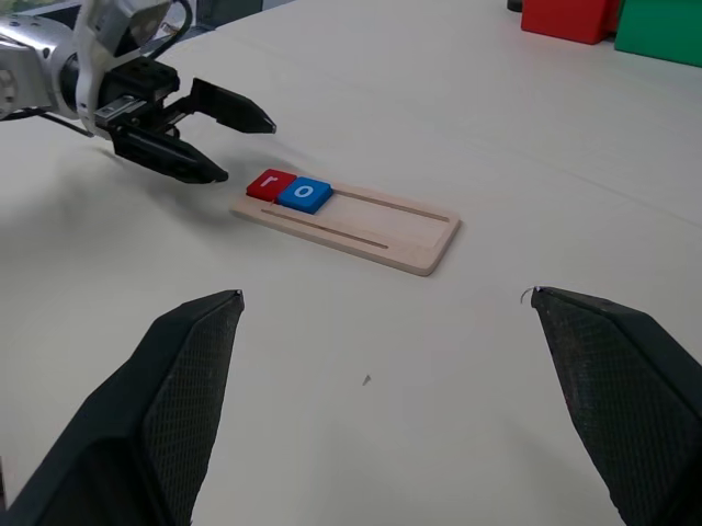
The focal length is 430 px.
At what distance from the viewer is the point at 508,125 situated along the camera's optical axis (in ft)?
1.268

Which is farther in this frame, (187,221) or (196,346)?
(187,221)

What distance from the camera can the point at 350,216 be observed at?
31.4 centimetres

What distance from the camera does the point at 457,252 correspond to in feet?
0.912

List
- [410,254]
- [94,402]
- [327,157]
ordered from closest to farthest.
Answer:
[94,402], [410,254], [327,157]

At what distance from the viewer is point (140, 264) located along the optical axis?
0.298 meters

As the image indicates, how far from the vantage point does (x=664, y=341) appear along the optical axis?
70mm

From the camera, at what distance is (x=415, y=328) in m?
0.241

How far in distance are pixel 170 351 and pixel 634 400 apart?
0.241 feet

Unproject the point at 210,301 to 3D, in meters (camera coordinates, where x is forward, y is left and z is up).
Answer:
(0.090, 0.028, -0.008)

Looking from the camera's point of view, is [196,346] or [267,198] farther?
[267,198]

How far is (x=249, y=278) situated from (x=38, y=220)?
0.657ft

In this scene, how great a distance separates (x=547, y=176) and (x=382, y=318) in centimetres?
18.0

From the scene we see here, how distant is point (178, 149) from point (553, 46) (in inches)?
18.49

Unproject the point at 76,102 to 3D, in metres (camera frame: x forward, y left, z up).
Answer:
(0.300, 0.190, 0.114)

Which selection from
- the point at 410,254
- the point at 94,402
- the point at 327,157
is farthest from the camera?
the point at 327,157

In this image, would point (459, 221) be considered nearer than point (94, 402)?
No

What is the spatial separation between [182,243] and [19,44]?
6.76 inches

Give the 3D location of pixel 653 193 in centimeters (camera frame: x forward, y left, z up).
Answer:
(30.1, -21.5, 5.0)

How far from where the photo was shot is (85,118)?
29.7cm

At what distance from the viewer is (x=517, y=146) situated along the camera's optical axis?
1.178ft

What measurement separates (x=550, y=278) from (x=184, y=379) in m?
0.237

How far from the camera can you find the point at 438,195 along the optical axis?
0.322 meters
